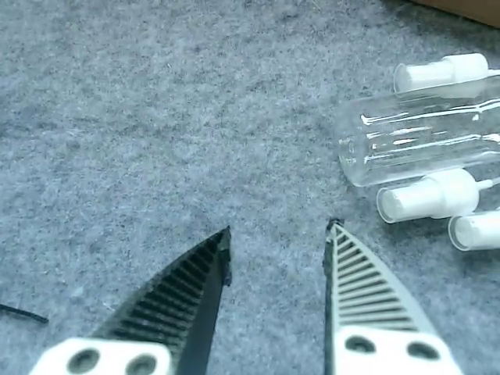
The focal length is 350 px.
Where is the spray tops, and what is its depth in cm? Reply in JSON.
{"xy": [425, 196], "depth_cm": 16.4}
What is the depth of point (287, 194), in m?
0.185
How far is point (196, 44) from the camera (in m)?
0.210
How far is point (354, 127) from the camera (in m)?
0.195
